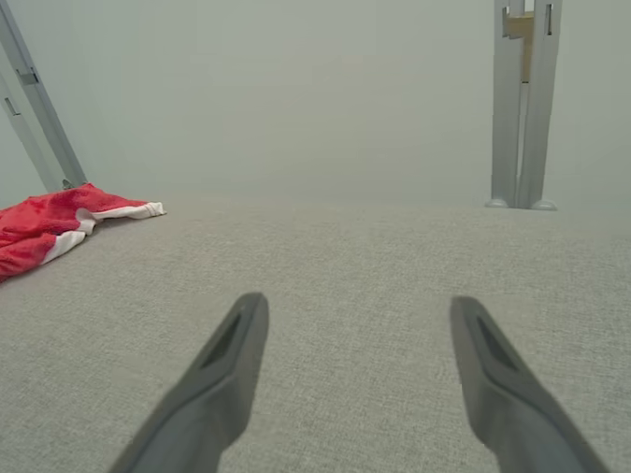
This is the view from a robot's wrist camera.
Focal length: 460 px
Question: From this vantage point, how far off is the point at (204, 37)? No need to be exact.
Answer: 83 cm

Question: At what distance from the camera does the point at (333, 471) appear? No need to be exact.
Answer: 21 cm

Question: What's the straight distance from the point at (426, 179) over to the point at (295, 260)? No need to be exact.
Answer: 45 cm

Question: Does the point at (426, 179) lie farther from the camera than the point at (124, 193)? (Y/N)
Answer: N

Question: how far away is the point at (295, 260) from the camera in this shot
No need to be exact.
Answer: 38 cm

